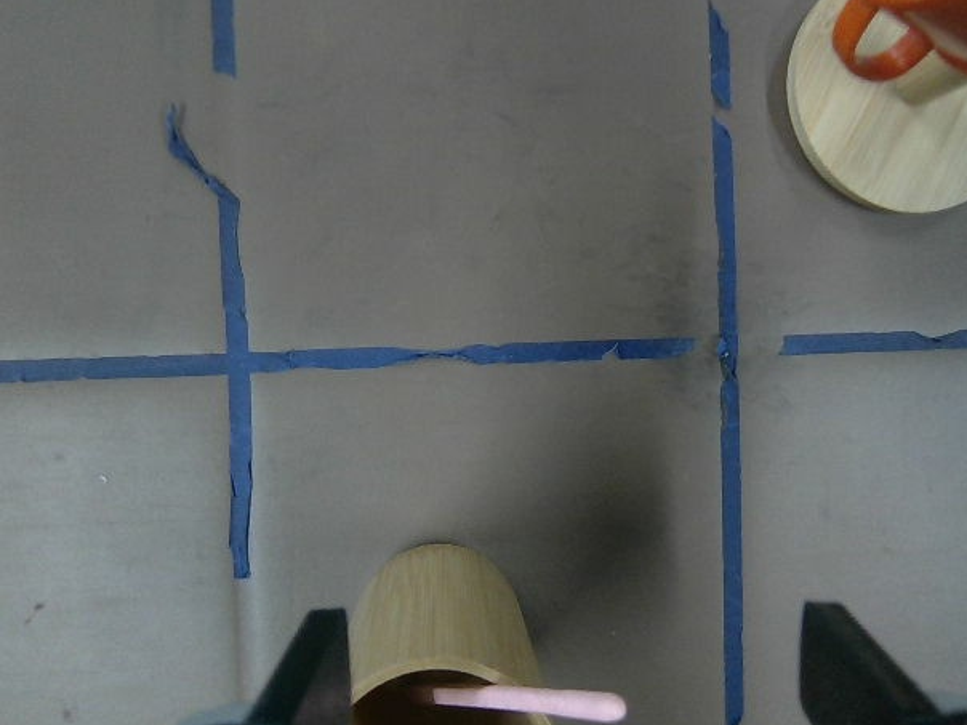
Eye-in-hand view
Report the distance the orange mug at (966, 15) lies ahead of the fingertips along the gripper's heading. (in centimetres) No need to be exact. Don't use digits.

Eight centimetres

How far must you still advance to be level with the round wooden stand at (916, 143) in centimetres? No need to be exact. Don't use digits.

Twenty-two centimetres

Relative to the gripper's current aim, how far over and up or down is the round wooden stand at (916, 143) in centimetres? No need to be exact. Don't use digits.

Right: eighteen centimetres, then up: fourteen centimetres

